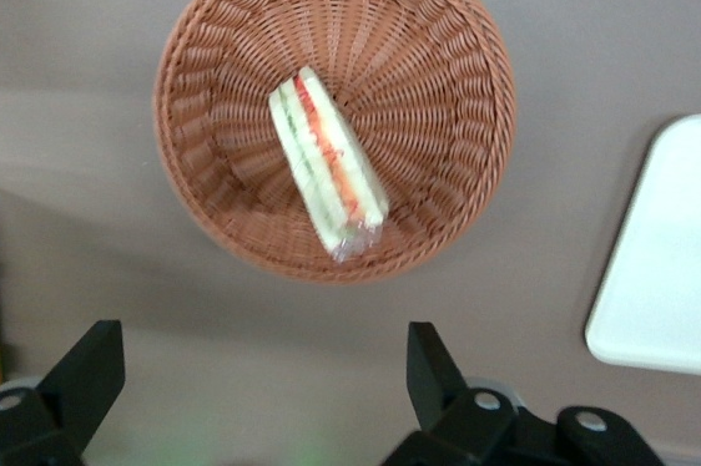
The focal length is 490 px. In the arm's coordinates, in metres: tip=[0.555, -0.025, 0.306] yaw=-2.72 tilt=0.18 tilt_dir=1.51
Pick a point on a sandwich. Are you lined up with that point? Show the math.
Sandwich: pixel (324, 160)
Going straight down, the gripper lands at: (311, 149)
Error right in the image ~ 0.011 m
Error up in the image ~ -0.006 m
Image right, in the arm's axes = (cos(yaw), sin(yaw)) = (cos(-2.72), sin(-2.72)) = (-0.912, -0.409)
Image up, in the arm's axes = (-sin(yaw), cos(yaw)) = (0.409, -0.912)
Move = error right * image right + error up * image up = 0.011 * (-0.912, -0.409) + (-0.006) * (0.409, -0.912) = (-0.012, 0.001) m
Target = tip + move = (0.555, -0.025) + (-0.012, 0.001) = (0.543, -0.024) m
Distance to move = sqrt((-0.012)**2 + 0.001**2) = 0.012 m
Lined up (within 0.02 m)? 0.012 < 0.02, so yes
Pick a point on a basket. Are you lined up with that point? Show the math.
Basket: pixel (215, 117)
Going straight down, the gripper lands at: (311, 149)
Error right in the image ~ -0.094 m
Error up in the image ~ 0.008 m
Image right, in the arm's axes = (cos(yaw), sin(yaw)) = (cos(-2.72), sin(-2.72)) = (-0.912, -0.409)
Image up, in the arm's axes = (-sin(yaw), cos(yaw)) = (0.409, -0.912)
Move = error right * image right + error up * image up = -0.094 * (-0.912, -0.409) + 0.008 * (0.409, -0.912) = (0.089, 0.031) m
Target = tip + move = (0.555, -0.025) + (0.089, 0.031) = (0.644, 0.006) m
Distance to move = sqrt(0.089**2 + 0.031**2) = 0.094 m
Lined up (within 0.02 m)? 0.094 >= 0.02, so no
